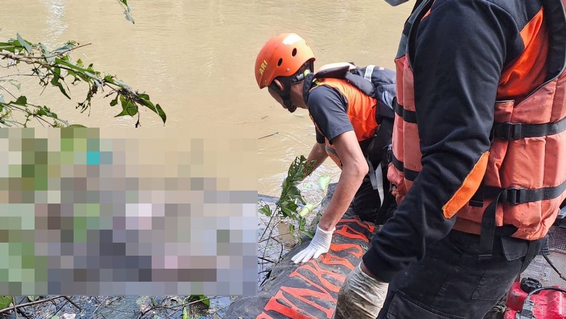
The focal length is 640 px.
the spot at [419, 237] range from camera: 1.55 m
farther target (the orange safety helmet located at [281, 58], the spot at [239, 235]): the orange safety helmet located at [281, 58]
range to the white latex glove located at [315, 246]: 2.45 m
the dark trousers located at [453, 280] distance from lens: 1.68 m
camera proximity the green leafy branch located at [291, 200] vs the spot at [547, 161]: the spot at [547, 161]
